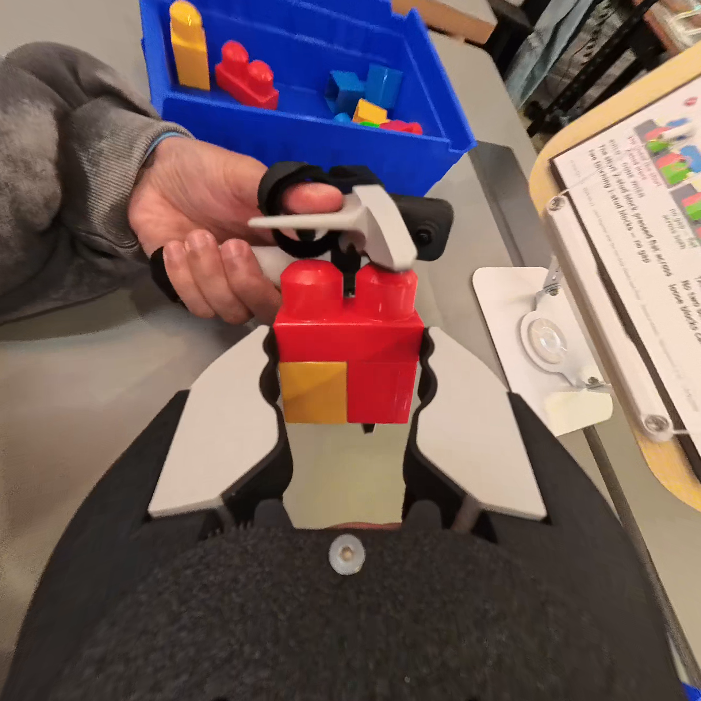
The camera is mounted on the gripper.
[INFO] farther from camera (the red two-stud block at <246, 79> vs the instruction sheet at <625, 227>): the red two-stud block
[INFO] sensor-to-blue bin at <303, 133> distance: 0.244 m
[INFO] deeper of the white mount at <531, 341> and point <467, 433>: the white mount at <531, 341>
